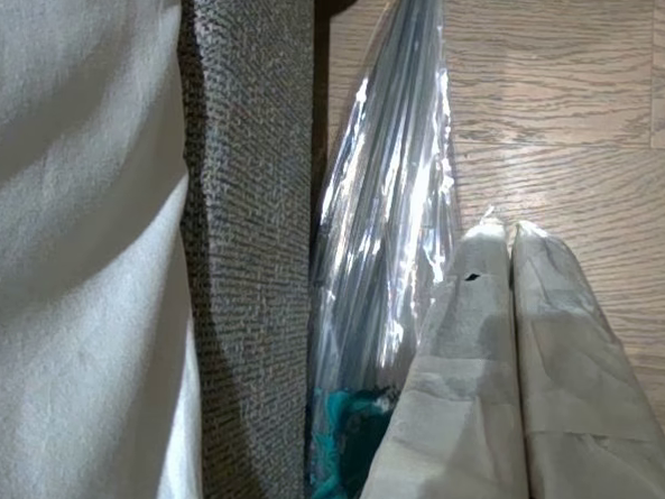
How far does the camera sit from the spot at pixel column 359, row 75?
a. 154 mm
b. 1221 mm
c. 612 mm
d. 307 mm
c. 612 mm
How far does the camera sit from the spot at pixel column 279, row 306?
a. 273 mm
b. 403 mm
b. 403 mm
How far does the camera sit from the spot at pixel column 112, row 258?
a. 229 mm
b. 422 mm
a. 229 mm
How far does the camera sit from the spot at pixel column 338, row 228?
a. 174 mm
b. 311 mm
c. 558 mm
c. 558 mm
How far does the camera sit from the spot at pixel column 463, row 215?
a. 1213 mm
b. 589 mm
b. 589 mm
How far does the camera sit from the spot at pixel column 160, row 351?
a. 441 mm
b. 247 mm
b. 247 mm
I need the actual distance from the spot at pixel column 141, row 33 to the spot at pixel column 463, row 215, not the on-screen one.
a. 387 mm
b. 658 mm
a. 387 mm
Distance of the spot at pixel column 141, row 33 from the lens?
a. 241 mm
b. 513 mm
a. 241 mm
